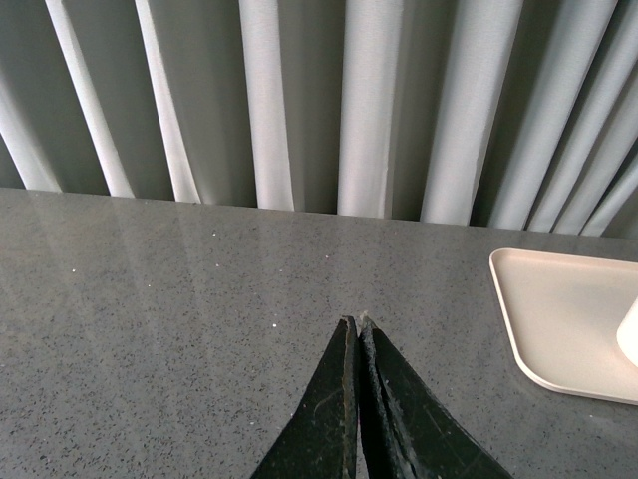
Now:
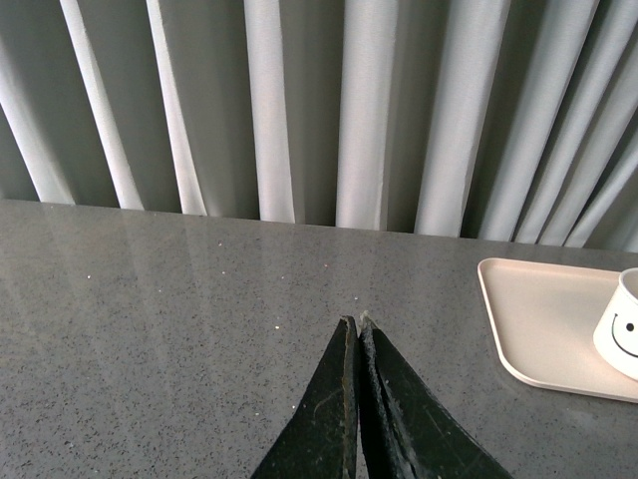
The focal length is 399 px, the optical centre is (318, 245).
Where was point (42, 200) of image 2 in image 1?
[27, 187]
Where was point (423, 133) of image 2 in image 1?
[431, 114]
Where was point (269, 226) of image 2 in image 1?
[267, 214]
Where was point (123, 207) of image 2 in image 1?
[112, 194]
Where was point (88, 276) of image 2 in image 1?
[73, 270]
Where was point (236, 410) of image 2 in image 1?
[229, 419]
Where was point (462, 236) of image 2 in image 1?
[471, 224]
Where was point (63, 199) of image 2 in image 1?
[49, 186]
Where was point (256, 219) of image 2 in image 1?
[253, 206]
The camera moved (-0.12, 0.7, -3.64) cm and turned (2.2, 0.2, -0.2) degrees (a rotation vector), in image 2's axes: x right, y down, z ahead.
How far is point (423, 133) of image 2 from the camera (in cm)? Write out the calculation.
Same point in image 1: (431, 114)
Lens distortion: small
Without the rotation = (431, 114) rotated by (-2.2, -0.2, 0.2) degrees = (429, 131)
Parallax in x = 429 - 423 = 6 px, too small to triangulate
Estimated depth ≈ 59.1 cm
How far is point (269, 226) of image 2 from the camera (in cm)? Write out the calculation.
Same point in image 1: (267, 214)
Lens distortion: small
Without the rotation = (267, 214) rotated by (-2.2, -0.2, 0.2) degrees = (266, 229)
Parallax in x = 266 - 269 = -3 px, too small to triangulate
Estimated depth ≈ 67.3 cm
